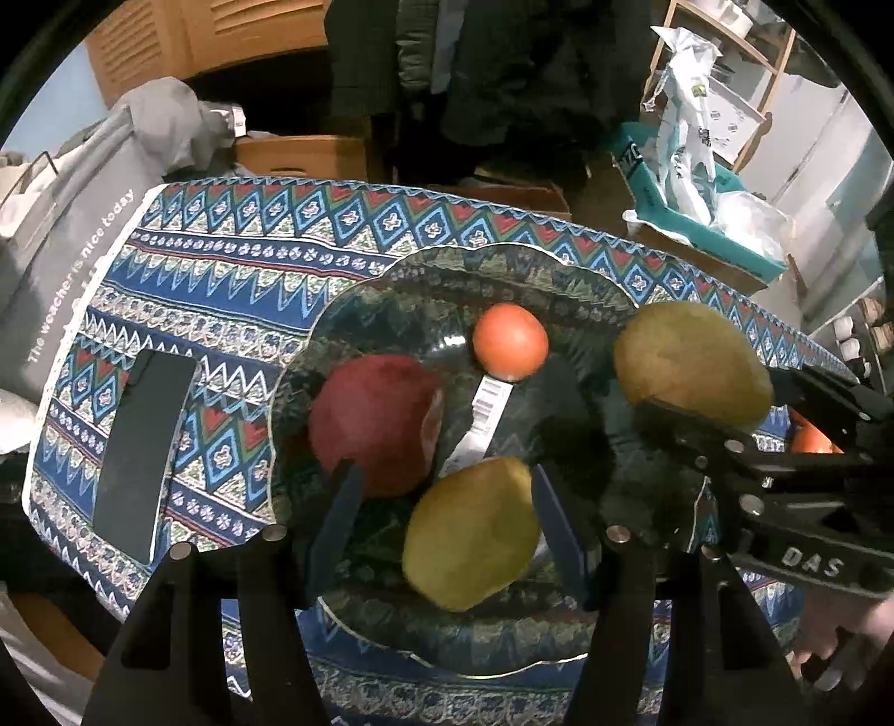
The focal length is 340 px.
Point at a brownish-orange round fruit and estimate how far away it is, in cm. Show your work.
Position in the image: (510, 341)
Opposite edges: (485, 312), (533, 372)
Size in pixels = sqrt((533 - 485)**2 + (372 - 312)**2) = 77 px
True size ~ 4.6 cm
Depth = focal length * true size / size in pixels = 340 * 4.6 / 77 = 20.3 cm
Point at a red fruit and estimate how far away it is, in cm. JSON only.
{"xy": [377, 412], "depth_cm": 15.0}
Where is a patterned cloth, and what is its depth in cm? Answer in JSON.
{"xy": [224, 273], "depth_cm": 23.5}
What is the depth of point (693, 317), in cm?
11.5
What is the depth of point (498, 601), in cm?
17.1
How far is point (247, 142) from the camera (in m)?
0.533
